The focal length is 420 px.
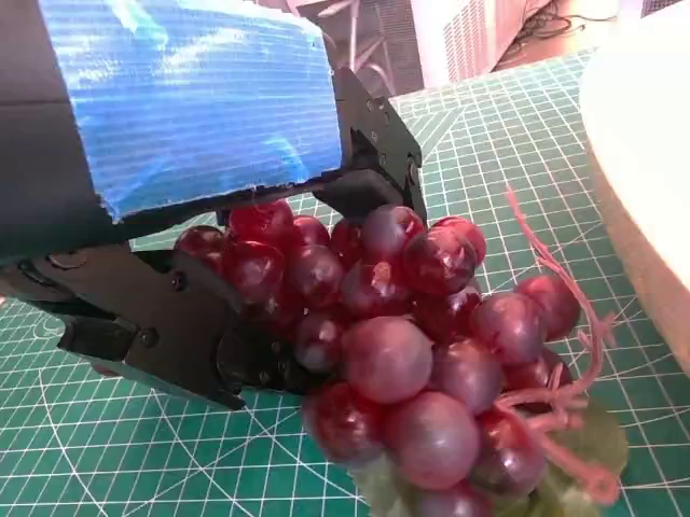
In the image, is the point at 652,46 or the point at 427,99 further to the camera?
the point at 427,99

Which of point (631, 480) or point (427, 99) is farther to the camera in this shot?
point (427, 99)

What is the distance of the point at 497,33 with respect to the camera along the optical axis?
2.060 metres

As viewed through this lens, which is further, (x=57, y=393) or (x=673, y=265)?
(x=57, y=393)

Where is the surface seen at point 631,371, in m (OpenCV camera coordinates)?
(0.083, 0.032, 0.121)

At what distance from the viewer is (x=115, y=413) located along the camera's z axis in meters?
0.163

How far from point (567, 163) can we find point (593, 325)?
0.101 m

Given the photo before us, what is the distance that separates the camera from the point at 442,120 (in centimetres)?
26.5

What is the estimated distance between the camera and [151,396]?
163 millimetres

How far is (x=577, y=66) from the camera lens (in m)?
0.265

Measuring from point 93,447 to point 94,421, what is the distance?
0.039 ft

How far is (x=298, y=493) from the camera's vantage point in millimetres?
121

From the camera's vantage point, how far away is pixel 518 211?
181 millimetres

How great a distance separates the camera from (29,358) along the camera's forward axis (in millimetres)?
203

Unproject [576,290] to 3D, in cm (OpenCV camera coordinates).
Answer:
(7.9, 1.0, 14.3)

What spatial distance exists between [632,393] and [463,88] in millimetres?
231

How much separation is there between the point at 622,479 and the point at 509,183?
0.440ft

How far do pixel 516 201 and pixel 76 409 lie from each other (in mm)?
207

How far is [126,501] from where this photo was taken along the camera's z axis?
134 millimetres

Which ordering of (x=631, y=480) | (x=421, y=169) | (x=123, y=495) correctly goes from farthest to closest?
1. (x=421, y=169)
2. (x=123, y=495)
3. (x=631, y=480)

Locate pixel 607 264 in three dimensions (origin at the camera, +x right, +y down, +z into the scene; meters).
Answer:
(0.095, 0.001, 0.151)

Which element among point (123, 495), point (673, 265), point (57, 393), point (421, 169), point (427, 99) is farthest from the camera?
point (427, 99)
